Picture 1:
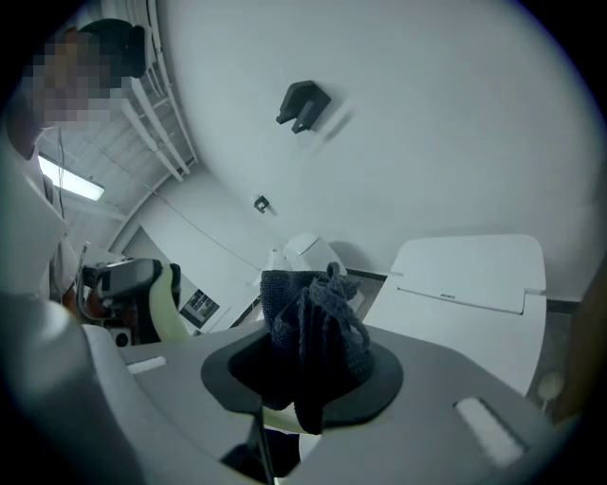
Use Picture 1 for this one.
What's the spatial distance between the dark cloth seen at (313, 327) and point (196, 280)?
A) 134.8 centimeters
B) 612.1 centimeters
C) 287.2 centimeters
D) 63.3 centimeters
C)
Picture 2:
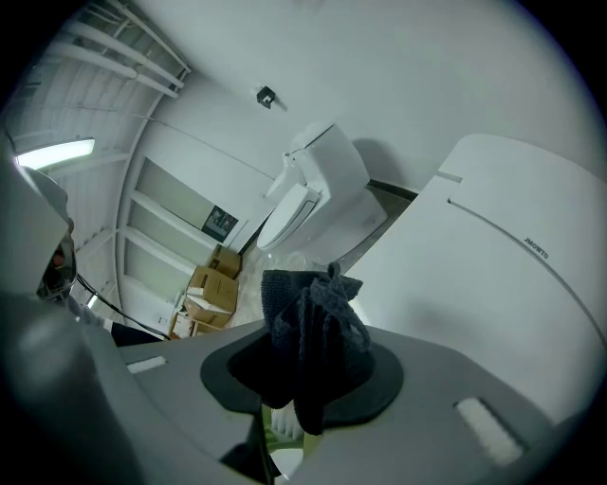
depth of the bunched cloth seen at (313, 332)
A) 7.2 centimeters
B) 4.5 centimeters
A)
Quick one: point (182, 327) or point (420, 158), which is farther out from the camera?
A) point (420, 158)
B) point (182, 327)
B)
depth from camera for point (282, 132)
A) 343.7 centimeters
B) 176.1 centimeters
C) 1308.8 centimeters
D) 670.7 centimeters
B)
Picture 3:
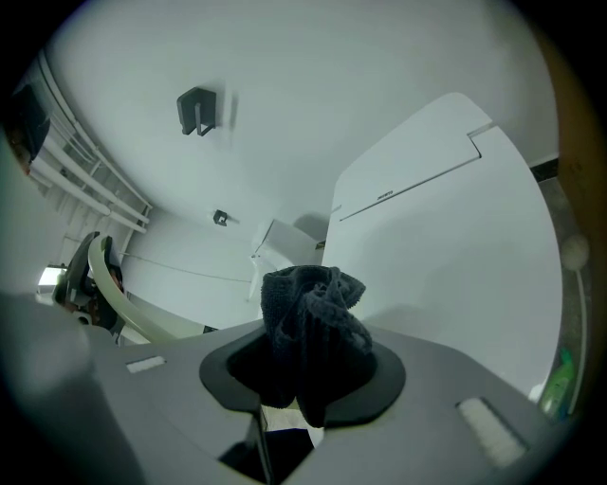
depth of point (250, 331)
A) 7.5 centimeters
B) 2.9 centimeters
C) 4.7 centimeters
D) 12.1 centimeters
A)
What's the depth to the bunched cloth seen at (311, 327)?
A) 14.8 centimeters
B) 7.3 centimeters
B)
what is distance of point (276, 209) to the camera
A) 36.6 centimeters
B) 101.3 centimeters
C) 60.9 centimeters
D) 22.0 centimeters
B)
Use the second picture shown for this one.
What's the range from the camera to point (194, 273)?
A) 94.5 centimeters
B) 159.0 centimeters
B)
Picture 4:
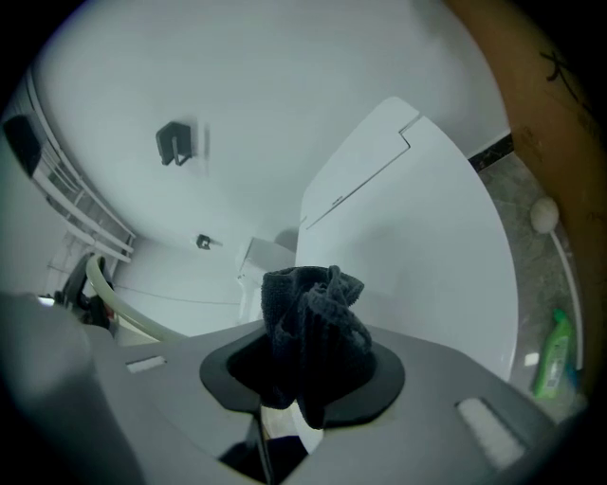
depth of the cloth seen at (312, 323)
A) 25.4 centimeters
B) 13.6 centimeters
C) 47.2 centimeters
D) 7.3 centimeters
D)
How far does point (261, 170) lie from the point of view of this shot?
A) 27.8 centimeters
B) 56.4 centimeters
B)
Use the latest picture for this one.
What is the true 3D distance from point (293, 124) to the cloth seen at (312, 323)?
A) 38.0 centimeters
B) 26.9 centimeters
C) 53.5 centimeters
C)
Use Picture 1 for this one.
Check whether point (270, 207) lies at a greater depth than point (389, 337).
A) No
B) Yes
B)
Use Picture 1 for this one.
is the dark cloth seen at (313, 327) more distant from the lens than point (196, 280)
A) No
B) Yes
A)
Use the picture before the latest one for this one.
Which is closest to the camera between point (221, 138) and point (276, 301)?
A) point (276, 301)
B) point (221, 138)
A)
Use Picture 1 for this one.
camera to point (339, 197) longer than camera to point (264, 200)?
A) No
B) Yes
A)
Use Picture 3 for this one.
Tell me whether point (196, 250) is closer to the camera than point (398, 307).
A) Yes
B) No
B)
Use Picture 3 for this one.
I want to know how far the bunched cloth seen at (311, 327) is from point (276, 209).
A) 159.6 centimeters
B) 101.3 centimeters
B)
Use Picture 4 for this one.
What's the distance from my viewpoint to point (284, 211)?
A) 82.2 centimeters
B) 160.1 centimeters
A)
